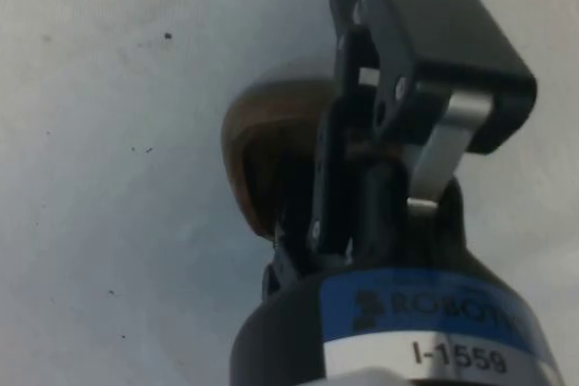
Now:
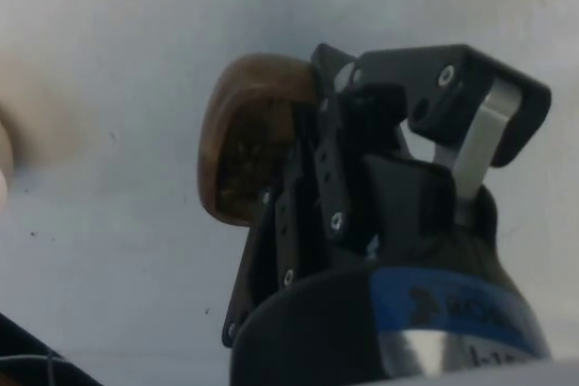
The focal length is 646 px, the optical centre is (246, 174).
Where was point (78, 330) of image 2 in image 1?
out of view
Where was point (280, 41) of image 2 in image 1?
[134, 268]
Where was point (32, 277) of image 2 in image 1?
out of view
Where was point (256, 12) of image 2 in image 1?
[98, 247]
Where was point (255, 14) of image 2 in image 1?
[98, 250]
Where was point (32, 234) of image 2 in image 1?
out of view
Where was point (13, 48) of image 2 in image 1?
out of view
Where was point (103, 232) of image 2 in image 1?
out of view
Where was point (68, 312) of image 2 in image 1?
out of view
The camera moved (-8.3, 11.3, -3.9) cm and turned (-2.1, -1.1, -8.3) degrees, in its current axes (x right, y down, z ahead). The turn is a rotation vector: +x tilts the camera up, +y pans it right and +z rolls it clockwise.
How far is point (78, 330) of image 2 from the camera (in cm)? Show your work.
In image 1: out of view, so can't triangulate
Estimated depth ≈ 72.8 cm
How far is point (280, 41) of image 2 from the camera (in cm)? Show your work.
In image 1: (134, 268)
Lens distortion: small
Corrected for the turn = (134, 268) rotated by (2.1, 1.1, 8.3) degrees = (137, 228)
Shift in y = 228 − 41 = 187 px
Pixels from centre = 228 − 174 = 54 px
Depth = (focal length × move down − pixels from centre × move ahead) ÷ shift = (646 × 11.3 − 54 × (-3.9)) ÷ 187 = (7299.8 − (-210.6)) ÷ 187 = 7510.4 ÷ 187 = 40.2 cm
